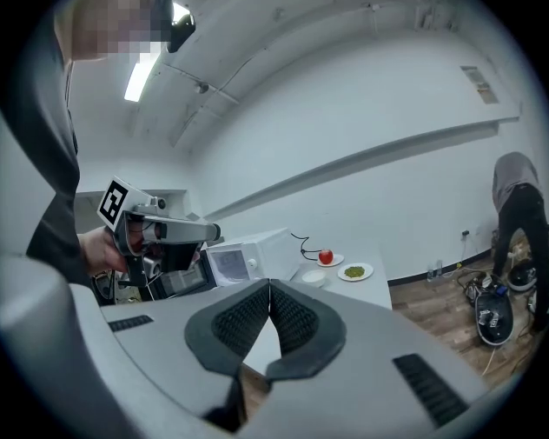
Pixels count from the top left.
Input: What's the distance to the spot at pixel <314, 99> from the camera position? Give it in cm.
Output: 112.7 cm
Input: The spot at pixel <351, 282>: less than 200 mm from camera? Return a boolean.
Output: false
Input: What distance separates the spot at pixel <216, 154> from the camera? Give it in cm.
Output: 206.1 cm
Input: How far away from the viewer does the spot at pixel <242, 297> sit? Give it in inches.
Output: 3.0 in
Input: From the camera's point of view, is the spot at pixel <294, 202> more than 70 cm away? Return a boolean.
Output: true
